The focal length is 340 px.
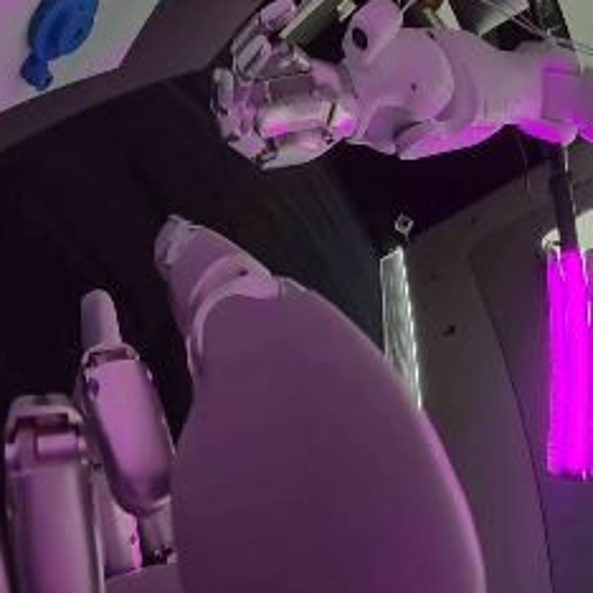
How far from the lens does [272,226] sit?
4.750ft

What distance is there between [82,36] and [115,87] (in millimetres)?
236

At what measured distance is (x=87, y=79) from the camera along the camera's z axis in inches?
12.76

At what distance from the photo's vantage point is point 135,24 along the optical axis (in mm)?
305

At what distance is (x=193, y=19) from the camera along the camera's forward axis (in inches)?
17.65

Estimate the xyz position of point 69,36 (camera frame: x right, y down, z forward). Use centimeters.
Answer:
(-15.2, -16.4, 19.2)

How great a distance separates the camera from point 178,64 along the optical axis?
0.57 metres

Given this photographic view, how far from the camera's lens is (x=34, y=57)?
0.19 metres

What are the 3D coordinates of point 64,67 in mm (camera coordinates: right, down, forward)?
(-202, -186, 250)

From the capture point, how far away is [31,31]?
6.65 inches

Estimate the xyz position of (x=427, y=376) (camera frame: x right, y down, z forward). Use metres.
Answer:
(0.816, 0.364, 2.062)

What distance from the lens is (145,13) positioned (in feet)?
1.00

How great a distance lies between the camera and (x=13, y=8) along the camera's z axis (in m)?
0.14
